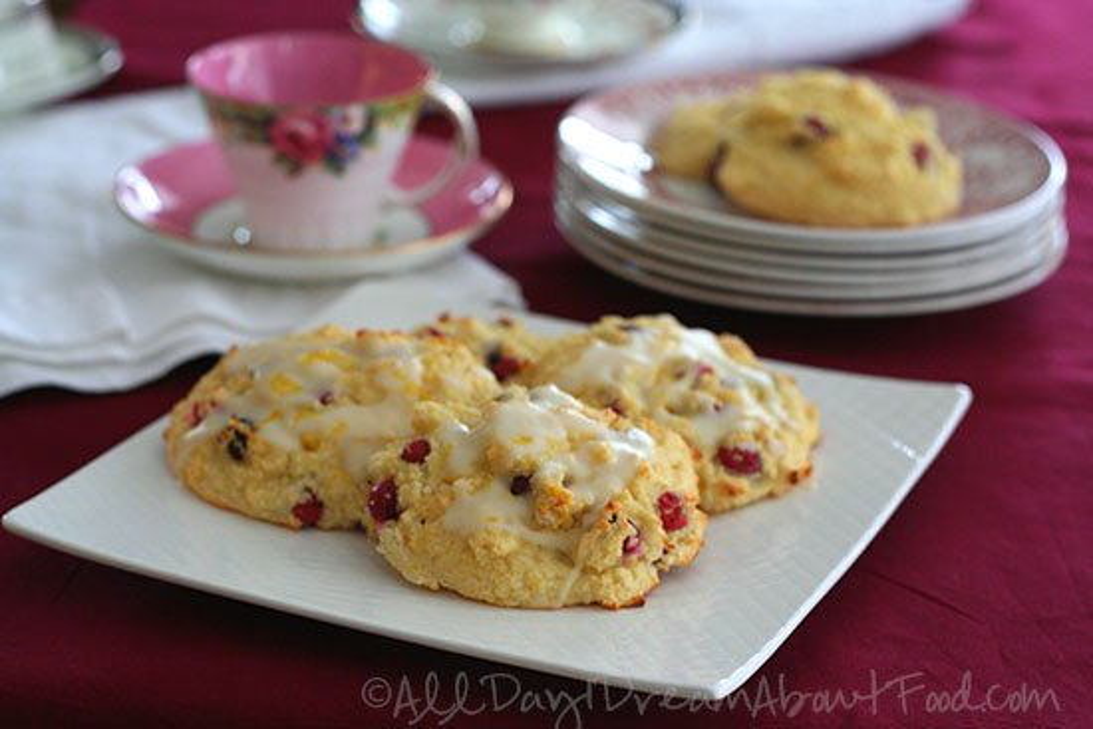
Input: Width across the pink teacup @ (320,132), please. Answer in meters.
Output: 0.095
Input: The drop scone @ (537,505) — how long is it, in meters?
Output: 0.082
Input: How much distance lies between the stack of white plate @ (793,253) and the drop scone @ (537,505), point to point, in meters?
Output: 0.187
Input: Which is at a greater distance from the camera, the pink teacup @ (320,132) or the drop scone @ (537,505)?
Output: pink teacup
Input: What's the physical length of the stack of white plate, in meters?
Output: 0.161
